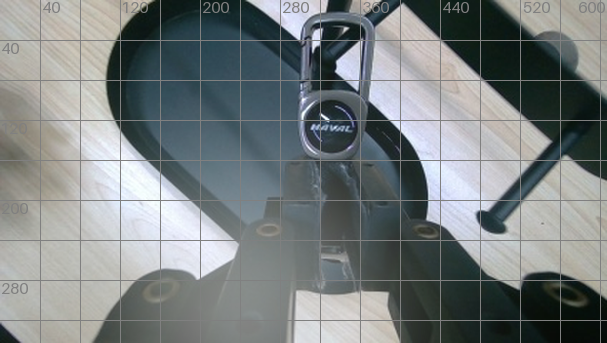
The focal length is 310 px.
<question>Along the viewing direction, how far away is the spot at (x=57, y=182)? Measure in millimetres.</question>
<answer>around 271mm</answer>
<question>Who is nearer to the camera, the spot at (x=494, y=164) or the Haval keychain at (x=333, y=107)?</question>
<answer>the Haval keychain at (x=333, y=107)</answer>
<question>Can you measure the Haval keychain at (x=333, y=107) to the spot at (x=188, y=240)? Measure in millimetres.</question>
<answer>around 227mm</answer>
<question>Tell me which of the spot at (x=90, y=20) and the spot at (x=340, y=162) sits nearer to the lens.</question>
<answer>the spot at (x=340, y=162)</answer>
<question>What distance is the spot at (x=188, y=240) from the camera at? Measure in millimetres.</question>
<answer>around 272mm</answer>
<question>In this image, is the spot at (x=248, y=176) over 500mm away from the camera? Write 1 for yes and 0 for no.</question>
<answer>0</answer>
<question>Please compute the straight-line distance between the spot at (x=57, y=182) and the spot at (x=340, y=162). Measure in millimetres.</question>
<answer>around 287mm</answer>
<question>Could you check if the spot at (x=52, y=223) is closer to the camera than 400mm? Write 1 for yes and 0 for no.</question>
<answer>1</answer>
